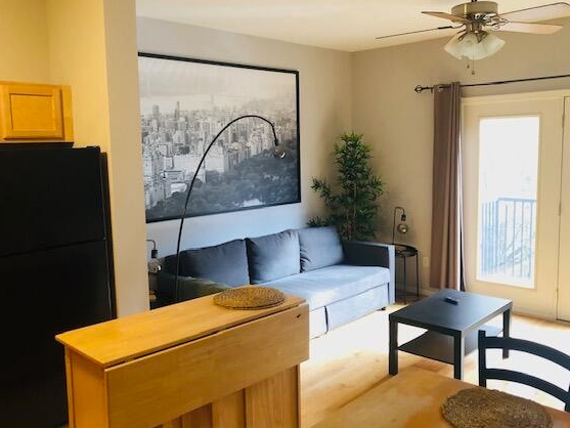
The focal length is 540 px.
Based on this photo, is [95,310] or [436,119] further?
[436,119]

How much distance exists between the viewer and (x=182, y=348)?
2095mm

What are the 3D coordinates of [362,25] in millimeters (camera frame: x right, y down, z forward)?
(656, -1594, 4589)

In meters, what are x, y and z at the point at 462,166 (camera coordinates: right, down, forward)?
(1.69, -0.45, 5.22)

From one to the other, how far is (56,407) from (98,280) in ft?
2.42

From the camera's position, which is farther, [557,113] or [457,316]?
[557,113]

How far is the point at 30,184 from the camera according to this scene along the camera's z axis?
282 cm

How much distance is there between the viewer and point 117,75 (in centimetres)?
313

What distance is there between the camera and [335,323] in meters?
4.57

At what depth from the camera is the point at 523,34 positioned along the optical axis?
4.75 m

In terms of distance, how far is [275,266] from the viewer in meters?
4.73

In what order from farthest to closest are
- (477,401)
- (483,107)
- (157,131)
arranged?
(483,107) > (157,131) > (477,401)

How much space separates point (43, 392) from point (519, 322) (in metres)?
3.84

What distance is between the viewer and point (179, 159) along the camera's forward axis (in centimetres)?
437

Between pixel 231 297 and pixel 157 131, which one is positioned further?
pixel 157 131

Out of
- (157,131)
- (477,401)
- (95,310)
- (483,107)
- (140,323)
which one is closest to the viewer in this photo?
(477,401)

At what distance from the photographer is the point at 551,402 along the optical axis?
11.1ft

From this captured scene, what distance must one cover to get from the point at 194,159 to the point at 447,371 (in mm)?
2531

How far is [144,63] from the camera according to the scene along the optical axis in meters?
4.10

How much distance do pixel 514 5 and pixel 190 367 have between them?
357 centimetres

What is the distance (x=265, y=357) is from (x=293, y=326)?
0.66 ft

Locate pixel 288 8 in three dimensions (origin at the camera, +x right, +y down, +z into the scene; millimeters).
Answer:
(22, -1499, 3961)

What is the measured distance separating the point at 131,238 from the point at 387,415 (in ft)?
6.99
